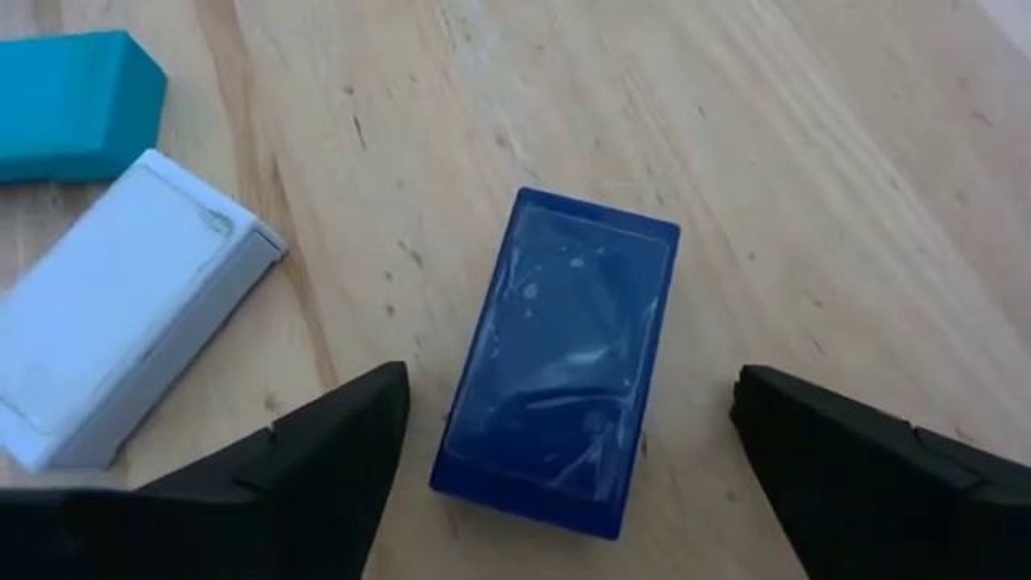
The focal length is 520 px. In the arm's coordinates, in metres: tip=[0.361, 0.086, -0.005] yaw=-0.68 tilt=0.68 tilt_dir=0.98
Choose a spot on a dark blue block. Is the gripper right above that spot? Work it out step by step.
Dark blue block: at (563, 379)
Going straight down, the gripper lands at: (569, 379)
Error right in the picture: about -0.002 m
Error up in the picture: about -0.003 m
Picture right, in the arm's axes = (cos(yaw), sin(yaw)) = (cos(-0.68), sin(-0.68)) = (0.778, -0.629)
Picture up, in the arm's axes = (-sin(yaw), cos(yaw)) = (0.629, 0.778)
Move = error right * picture right + error up * picture up = -0.002 * (0.778, -0.629) + (-0.003) * (0.629, 0.778) = (-0.003, -0.001) m
Goal = tip + move = (0.361, 0.086) + (-0.003, -0.001) = (0.358, 0.085) m
Distance to move = sqrt((-0.003)^2 + (-0.001)^2) = 0.003 m
Lined up (within 0.02 m)? 0.003 < 0.02, so yes
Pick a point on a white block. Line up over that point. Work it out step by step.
White block: at (120, 323)
Going straight down, the gripper lands at: (569, 379)
Error right in the picture: about -0.089 m
Error up in the picture: about 0.009 m
Picture right, in the arm's axes = (cos(yaw), sin(yaw)) = (cos(-0.68), sin(-0.68)) = (0.778, -0.629)
Picture up, in the arm's axes = (-sin(yaw), cos(yaw)) = (0.629, 0.778)
Move = error right * picture right + error up * picture up = -0.089 * (0.778, -0.629) + 0.009 * (0.629, 0.778) = (-0.064, 0.063) m
Goal = tip + move = (0.361, 0.086) + (-0.064, 0.063) = (0.297, 0.149) m
Distance to move = sqrt((-0.064)^2 + 0.063^2) = 0.090 m
Lined up already (within 0.02 m)? 0.090 >= 0.02, so no
